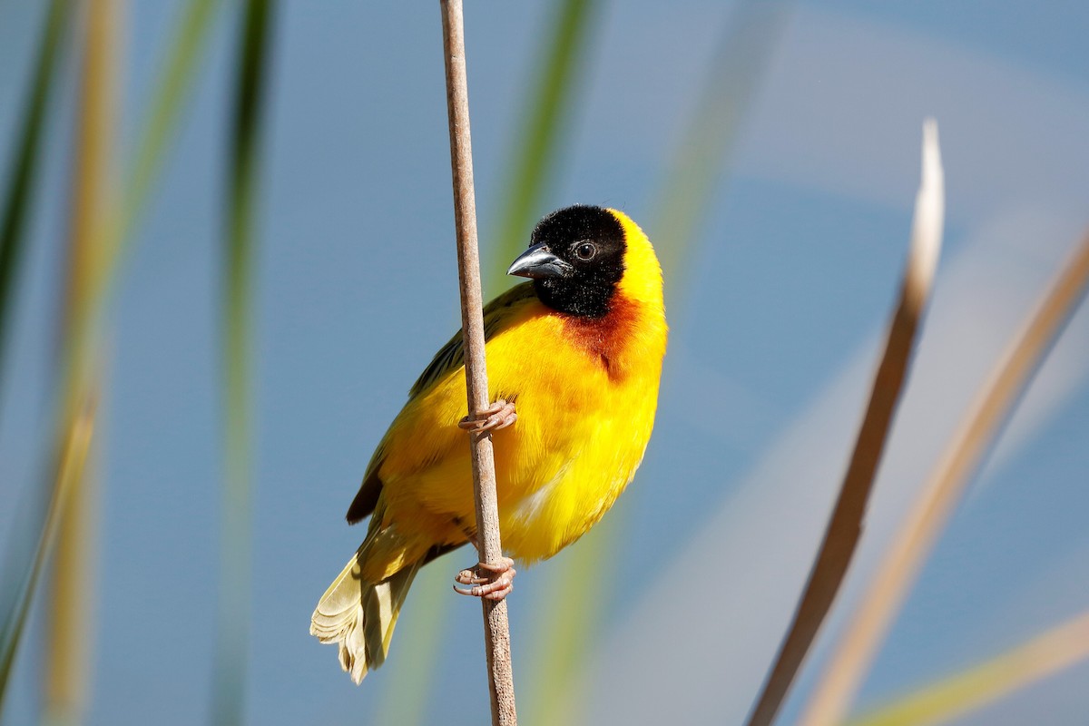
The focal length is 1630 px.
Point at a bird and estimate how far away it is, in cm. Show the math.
Location: (533, 426)
Endpoints: (339, 662), (650, 244)
Size in the image = √((650 - 339)² + (662 - 244)²) = 521 px
Physical size ≈ 12.5 cm
Distance = focal length · physical size / size in the image = 1630 · 12.5 / 521 = 39.1 cm
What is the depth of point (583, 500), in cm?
38.7
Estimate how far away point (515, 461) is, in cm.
37.8
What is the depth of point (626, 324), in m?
0.394
